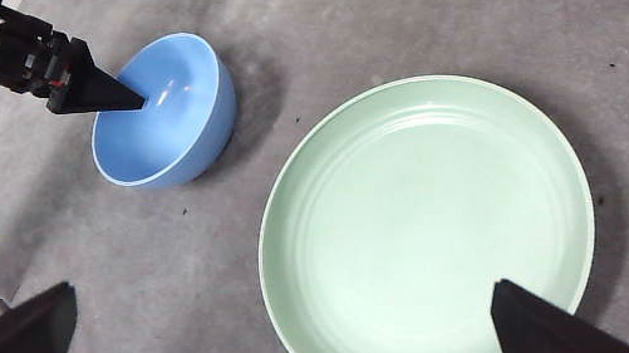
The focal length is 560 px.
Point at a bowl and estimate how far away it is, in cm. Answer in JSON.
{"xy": [163, 145], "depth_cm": 49.6}
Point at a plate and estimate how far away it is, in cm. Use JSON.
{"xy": [437, 189], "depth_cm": 35.2}
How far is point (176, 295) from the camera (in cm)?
43.5
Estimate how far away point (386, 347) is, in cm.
32.8
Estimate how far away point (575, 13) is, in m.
0.349
